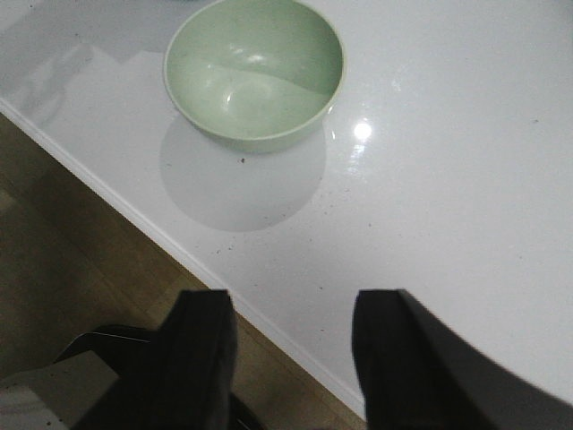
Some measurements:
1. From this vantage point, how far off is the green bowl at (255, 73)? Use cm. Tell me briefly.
That's 38.4 centimeters.
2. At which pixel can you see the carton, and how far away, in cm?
The camera can't see the carton from here.
